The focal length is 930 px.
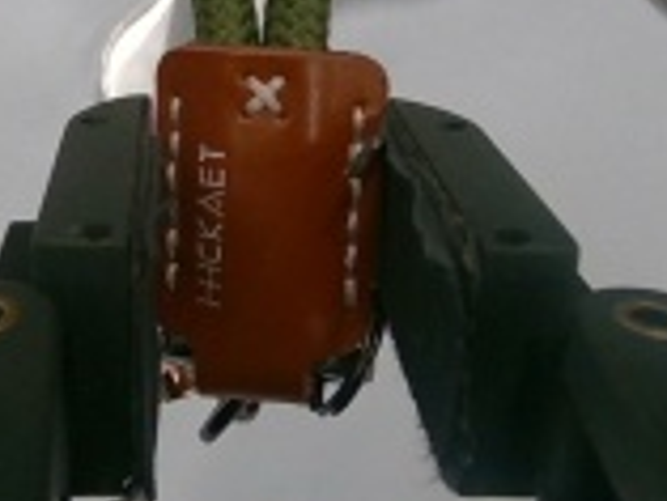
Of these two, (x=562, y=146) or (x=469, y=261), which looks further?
(x=562, y=146)

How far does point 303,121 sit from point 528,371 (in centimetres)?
3.1

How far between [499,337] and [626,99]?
30.5 centimetres

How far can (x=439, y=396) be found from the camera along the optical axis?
8.6 cm

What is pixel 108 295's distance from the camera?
7.5cm

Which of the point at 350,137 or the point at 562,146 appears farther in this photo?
the point at 562,146

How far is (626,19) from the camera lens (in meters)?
0.371

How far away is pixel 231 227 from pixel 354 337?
0.018 m

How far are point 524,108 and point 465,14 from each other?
42 mm

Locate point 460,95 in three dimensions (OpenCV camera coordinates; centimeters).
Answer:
(4.5, -5.7, 34.4)

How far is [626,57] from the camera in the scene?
0.367 meters

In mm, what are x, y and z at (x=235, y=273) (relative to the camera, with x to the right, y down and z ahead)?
(-10, 2, 93)

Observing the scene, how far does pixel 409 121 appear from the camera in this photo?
10.0 centimetres

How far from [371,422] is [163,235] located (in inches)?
8.88

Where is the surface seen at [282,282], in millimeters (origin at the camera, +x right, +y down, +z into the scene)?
(-5, 3, 93)

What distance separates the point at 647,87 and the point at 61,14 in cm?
22.2

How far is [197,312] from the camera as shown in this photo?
0.094m

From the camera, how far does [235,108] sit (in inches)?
3.50

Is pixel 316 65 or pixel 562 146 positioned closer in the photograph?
pixel 316 65

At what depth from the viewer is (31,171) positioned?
295 millimetres

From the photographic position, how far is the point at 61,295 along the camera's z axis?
76 millimetres
